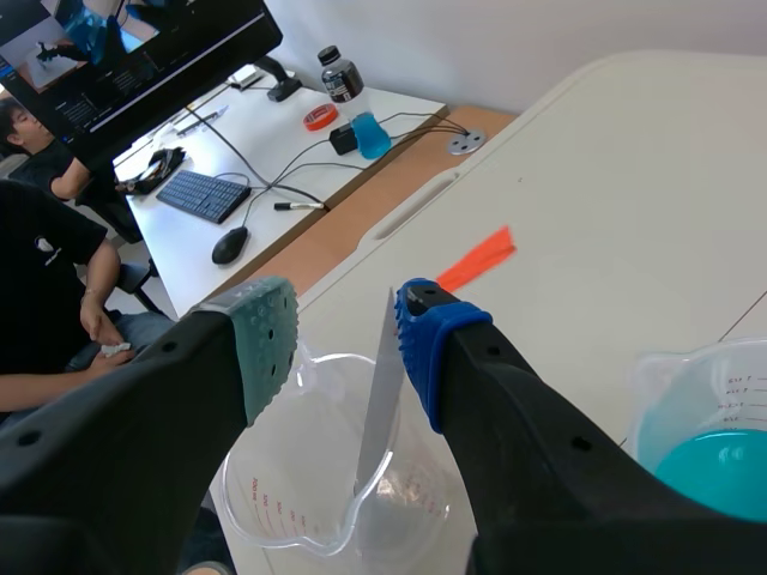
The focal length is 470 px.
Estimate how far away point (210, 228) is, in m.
1.057
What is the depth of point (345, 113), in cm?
90.8
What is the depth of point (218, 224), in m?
1.056
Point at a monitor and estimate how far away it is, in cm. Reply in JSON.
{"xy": [102, 68], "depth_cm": 107.3}
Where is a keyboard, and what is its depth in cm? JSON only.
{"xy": [209, 198], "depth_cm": 114.5}
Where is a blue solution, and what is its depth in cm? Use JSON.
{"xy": [374, 143], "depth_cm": 95.3}
